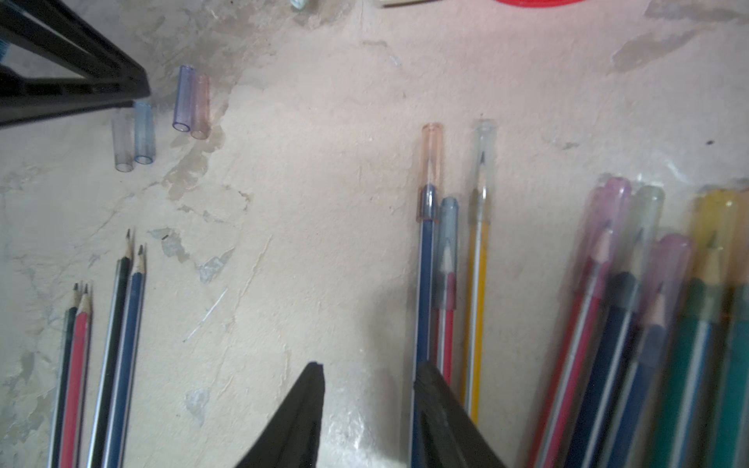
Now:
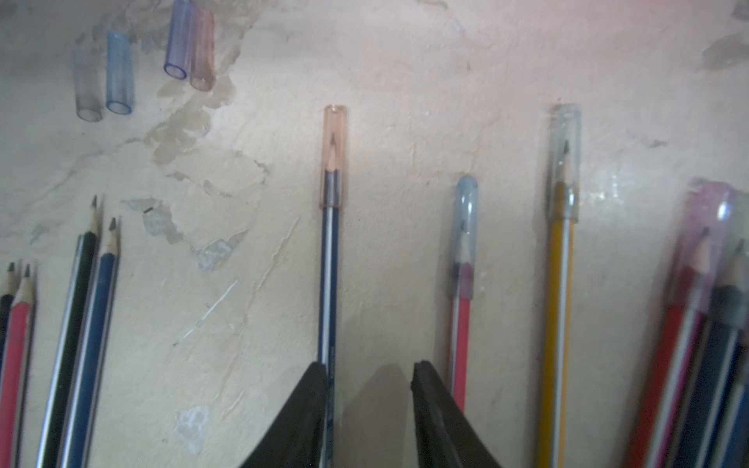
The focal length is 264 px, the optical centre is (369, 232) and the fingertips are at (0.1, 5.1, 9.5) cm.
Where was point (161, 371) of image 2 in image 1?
[175, 362]
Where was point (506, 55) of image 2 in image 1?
[436, 81]
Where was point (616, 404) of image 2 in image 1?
[529, 383]
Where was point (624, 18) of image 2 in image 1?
[540, 34]
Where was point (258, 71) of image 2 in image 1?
[241, 119]
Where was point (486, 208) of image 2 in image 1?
[417, 217]
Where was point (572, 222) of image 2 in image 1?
[485, 224]
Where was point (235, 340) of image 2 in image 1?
[226, 336]
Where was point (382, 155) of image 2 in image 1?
[334, 178]
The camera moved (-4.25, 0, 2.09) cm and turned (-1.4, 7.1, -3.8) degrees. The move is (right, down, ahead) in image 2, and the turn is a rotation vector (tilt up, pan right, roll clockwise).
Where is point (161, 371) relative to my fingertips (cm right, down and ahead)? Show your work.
In image 1: (175, 362)
Lens distortion: small
With the camera's turn undone = (175, 362) rotated by (1.4, -7.1, 3.8) degrees = (113, 352)
Disparity in x = 113 - 161 = -48 px
Pixels from centre = 113 - 369 = -256 px
Depth = (focal length · move right - pixels from centre · move ahead) / disparity = (264 · (-4.25) - (-256) · 2.09) / (-48) = (-1122 - (-535.04)) / (-48) = -586.96 / (-48) = 12.2 cm
Right of the camera ≈ -9.7 cm
Down from the camera ≈ 6.0 cm
Offset = (right, down, depth) - fingertips = (-9.7, 6.0, 12.2) - (0.1, 5.1, 9.5) = (-9.8, 0.9, 2.7) cm
Would closing now pinch that exact spot? no
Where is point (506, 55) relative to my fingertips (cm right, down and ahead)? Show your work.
In image 1: (436, 81)
Lens distortion: small
With the camera's turn undone = (436, 81) rotated by (1.4, -7.1, 3.8) degrees = (413, 80)
Disparity in x = 413 - 506 = -93 px
Pixels from centre = 413 - 369 = 44 px
Depth = (focal length · move right - pixels from centre · move ahead) / disparity = (264 · (-4.25) - 44 · 2.09) / (-93) = (-1122 - 91.96) / (-93) = -1213.96 / (-93) = 13.1 cm
Right of the camera ≈ 6.9 cm
Down from the camera ≈ -8.2 cm
Offset = (right, down, depth) - fingertips = (6.9, -8.2, 13.1) - (0.1, 5.1, 9.5) = (6.8, -13.3, 3.6) cm
Would closing now pinch that exact spot? no
